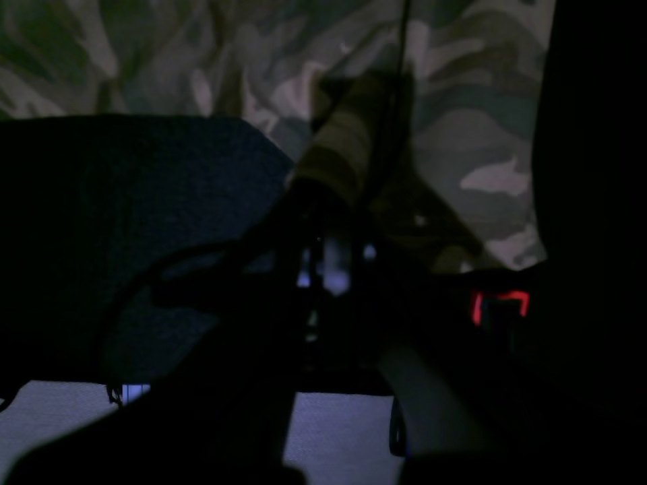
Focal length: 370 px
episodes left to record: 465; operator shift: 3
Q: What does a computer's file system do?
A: A file system organises how data is stored and found on a drive.
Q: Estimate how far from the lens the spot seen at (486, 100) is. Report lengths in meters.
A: It's about 0.163 m away.
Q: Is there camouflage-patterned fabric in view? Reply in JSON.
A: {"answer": "yes"}
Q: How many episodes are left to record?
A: 465 episodes
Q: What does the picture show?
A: A dark, blurry view shows camouflage-patterned fabric beside a dark blue surface, with black shapes in front and a pale grey area below.
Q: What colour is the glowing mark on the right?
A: The glowing mark is red.
